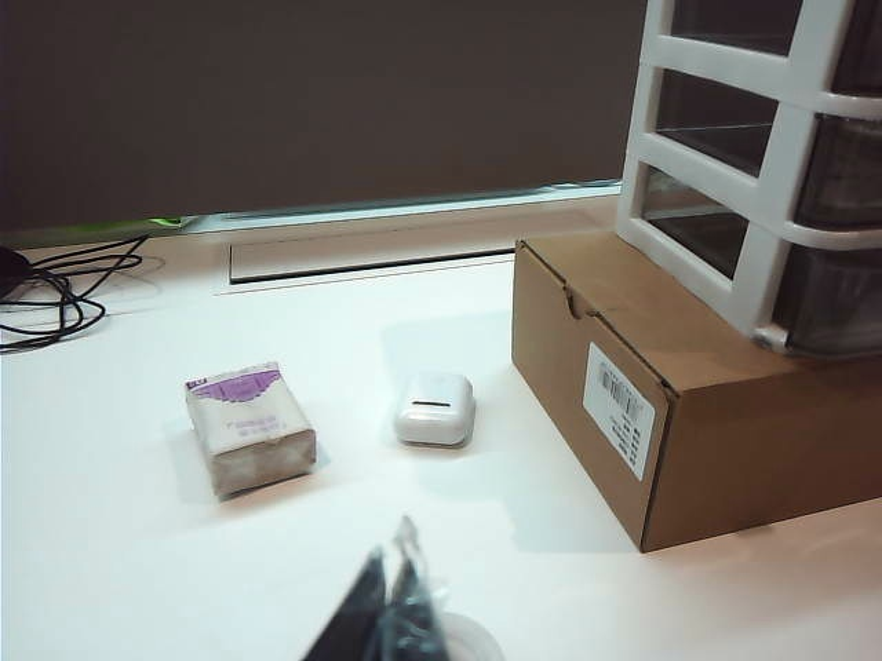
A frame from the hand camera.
Looking down the gripper's axis, the fingertips are behind the brown cardboard box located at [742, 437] by six inches.
The camera's distance to the small white gadget comes out to fourteen inches.
The sideways correction needed to align the end effector with the brown cardboard box is five inches right.
